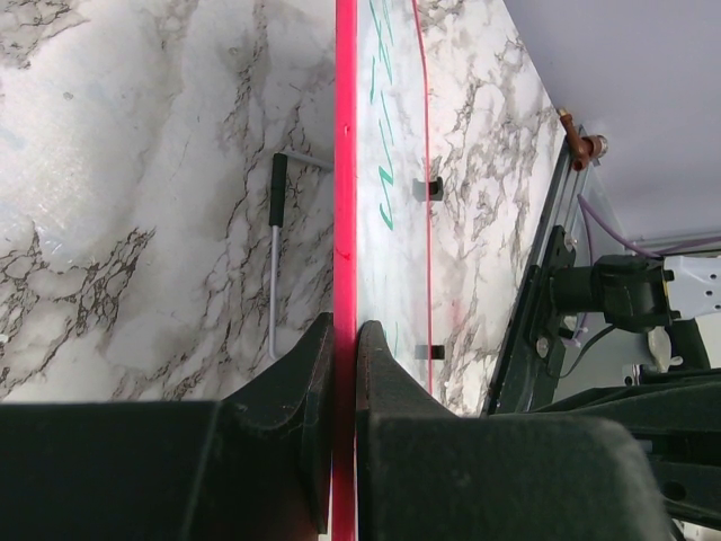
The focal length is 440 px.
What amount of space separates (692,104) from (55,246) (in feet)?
2.615

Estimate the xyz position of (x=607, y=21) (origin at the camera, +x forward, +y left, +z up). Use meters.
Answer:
(0.594, -0.333, 0.345)

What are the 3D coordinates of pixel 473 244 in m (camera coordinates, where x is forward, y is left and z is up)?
(0.496, -0.124, 0.036)

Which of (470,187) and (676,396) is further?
(470,187)

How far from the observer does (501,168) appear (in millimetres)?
553

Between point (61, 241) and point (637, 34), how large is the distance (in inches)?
28.12

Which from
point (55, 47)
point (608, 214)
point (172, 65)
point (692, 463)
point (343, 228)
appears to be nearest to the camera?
point (343, 228)

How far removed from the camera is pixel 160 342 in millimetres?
258

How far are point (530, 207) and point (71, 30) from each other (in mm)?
533

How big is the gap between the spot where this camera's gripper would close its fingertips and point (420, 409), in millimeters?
75

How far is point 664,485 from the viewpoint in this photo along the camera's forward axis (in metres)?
0.193

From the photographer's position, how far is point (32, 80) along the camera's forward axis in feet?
0.730

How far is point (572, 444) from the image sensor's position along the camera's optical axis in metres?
0.033

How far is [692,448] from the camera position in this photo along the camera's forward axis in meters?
0.198

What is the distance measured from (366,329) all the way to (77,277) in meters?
0.182

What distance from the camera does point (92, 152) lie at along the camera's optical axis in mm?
239

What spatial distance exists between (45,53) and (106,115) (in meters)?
0.038

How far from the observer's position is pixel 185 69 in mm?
278

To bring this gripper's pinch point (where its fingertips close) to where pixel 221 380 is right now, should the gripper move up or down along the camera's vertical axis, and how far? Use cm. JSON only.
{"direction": "down", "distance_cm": 4.8}

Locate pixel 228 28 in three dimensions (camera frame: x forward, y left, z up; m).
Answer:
(0.301, 0.093, 0.170)

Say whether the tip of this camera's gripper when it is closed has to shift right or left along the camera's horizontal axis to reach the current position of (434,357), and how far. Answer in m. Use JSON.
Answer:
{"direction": "right", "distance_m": 0.066}

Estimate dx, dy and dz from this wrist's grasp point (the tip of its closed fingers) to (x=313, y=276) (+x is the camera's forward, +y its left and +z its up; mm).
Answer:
(189, 32, 18)

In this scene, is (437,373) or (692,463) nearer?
(692,463)

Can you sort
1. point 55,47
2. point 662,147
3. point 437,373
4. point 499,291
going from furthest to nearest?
1. point 662,147
2. point 499,291
3. point 437,373
4. point 55,47

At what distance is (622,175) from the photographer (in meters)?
0.780

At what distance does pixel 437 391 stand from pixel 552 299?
260mm
